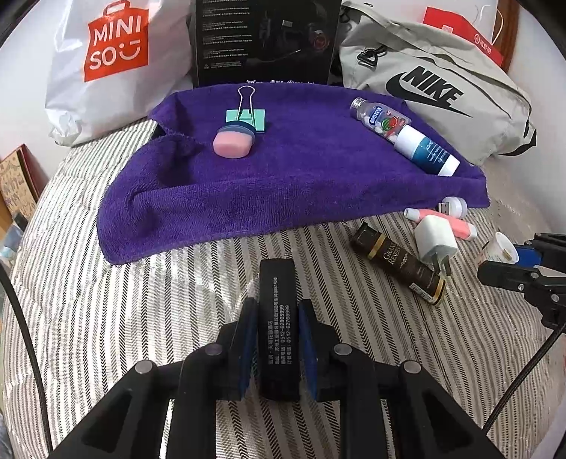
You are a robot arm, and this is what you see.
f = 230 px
Can you measure the striped bedcover at pixel [148, 324] to the grey Nike bag at pixel [441, 84]?
a. 6.2 in
b. 17.4 in
c. 8.8 in
d. 12.4 in
=> b.
Work out how far the black rectangular case at pixel [278, 324] is from the camera's viewpoint.
a. 0.6 in
b. 2.2 in
c. 4.2 in
d. 1.1 in
=> c.
What's the z-distance of the purple towel at pixel [281, 182] from the camera?
a. 3.0 in
b. 5.2 in
=> b.
Estimate depth: the striped bedcover at pixel [148, 324].
a. 1.9 in
b. 4.3 in
c. 2.9 in
d. 6.4 in
=> b.
Range to the teal binder clip at pixel [245, 115]?
a. 4.2 in
b. 6.0 in
c. 2.9 in
d. 8.7 in
=> d.
Need the camera-distance difference: the spot at pixel [280, 85] minus the pink eraser at pixel [232, 139].
a. 2.9 in
b. 5.9 in
=> a.
Estimate how far from the lens the grey Nike bag at pixel [441, 84] is.
a. 9.3 in
b. 4.8 in
=> a.
